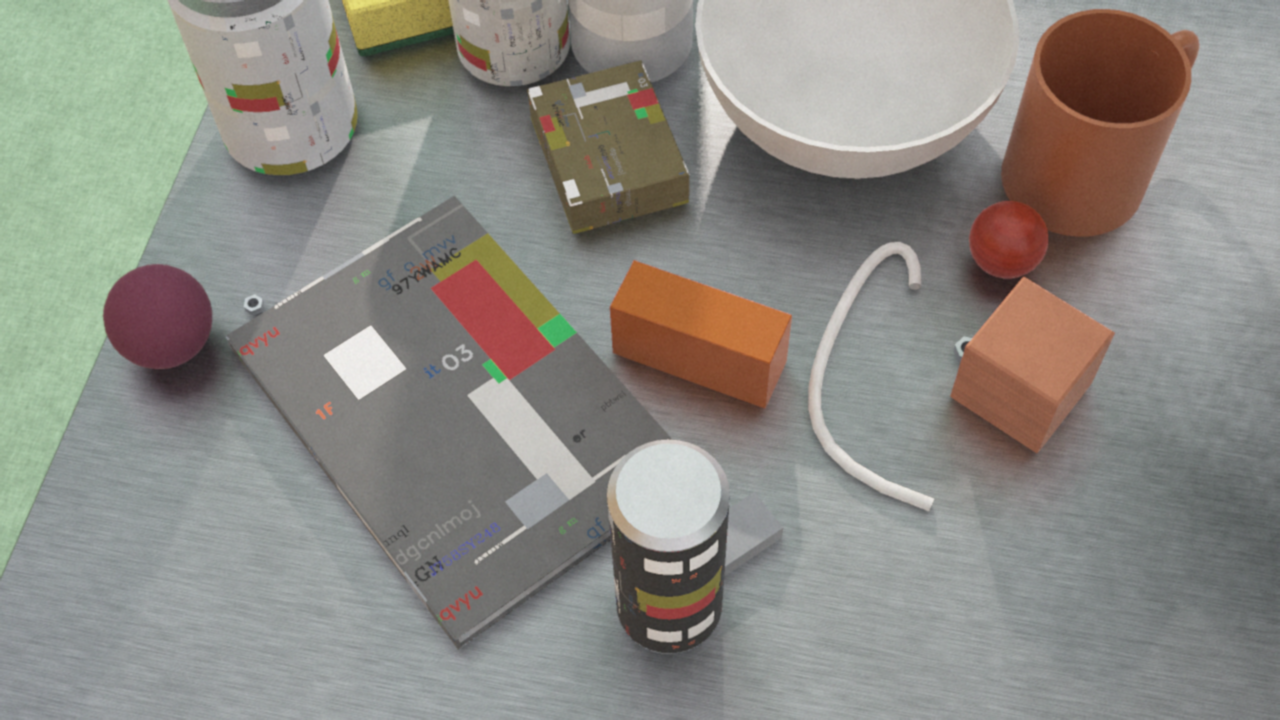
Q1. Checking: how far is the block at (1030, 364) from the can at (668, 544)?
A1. 238 millimeters

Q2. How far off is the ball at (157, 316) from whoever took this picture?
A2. 823 millimeters

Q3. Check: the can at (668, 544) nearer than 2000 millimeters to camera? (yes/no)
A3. yes

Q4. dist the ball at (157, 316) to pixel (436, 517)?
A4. 182 millimeters

